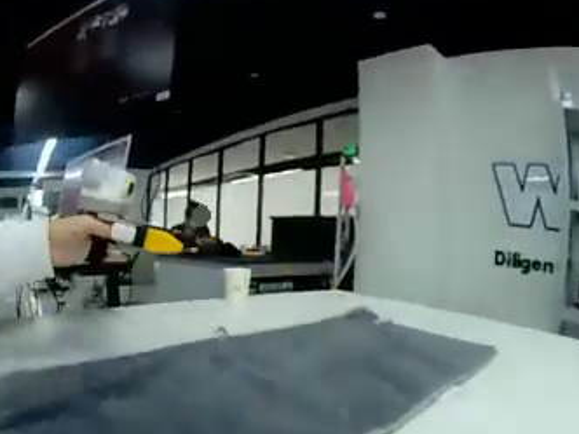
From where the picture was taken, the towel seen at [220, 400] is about 0.31 m away.
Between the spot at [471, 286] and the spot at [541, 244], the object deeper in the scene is the spot at [471, 286].
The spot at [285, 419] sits 0.29 m from the camera.
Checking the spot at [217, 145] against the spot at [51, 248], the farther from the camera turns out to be the spot at [217, 145].
